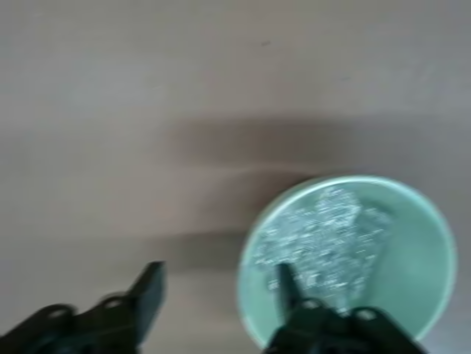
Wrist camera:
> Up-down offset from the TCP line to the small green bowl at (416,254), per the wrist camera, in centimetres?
0.4 up
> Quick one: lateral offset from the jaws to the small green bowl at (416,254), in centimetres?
11.7 to the right
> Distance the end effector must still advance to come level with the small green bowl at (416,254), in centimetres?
1.9
